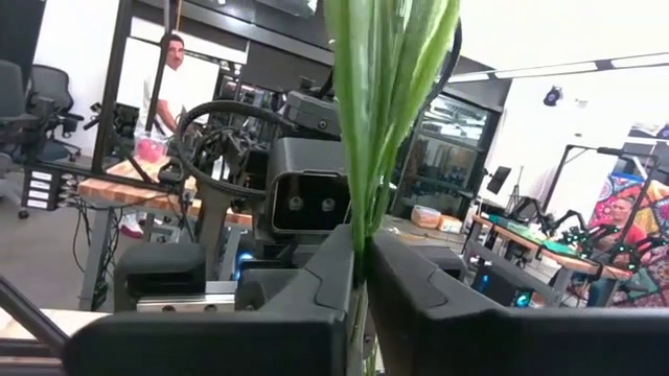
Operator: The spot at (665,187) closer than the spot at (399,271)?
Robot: nope
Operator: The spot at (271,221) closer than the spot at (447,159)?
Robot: yep
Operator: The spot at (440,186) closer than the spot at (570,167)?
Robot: nope
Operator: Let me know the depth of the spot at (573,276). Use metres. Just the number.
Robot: 2.94
